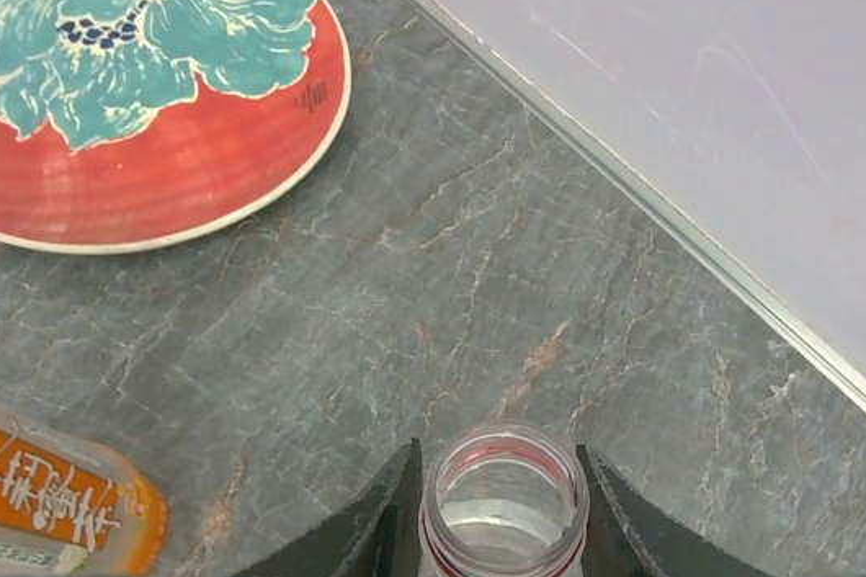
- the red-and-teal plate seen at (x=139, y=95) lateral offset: left by 19.0 centimeters
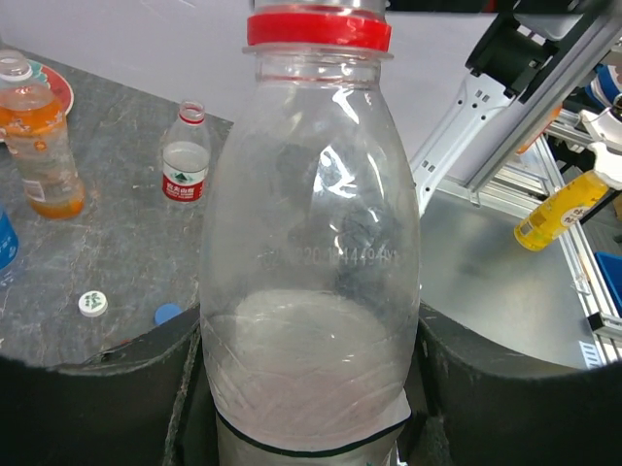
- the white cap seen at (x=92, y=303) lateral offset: left by 26.6 centimeters
